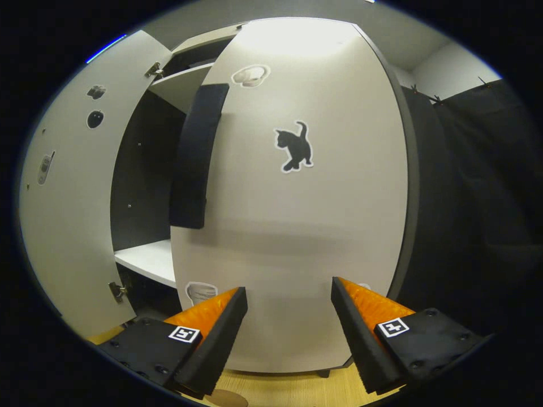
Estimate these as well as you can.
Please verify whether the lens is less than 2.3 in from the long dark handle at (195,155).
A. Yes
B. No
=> B
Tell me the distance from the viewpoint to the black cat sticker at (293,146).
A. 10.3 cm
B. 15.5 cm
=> B
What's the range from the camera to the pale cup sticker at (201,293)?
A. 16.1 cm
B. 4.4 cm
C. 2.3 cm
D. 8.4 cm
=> A
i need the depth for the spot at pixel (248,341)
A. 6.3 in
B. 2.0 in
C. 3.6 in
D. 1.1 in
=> A
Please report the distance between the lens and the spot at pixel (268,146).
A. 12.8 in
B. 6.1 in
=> B
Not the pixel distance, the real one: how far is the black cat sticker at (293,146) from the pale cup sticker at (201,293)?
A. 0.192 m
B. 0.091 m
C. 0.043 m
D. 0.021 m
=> A
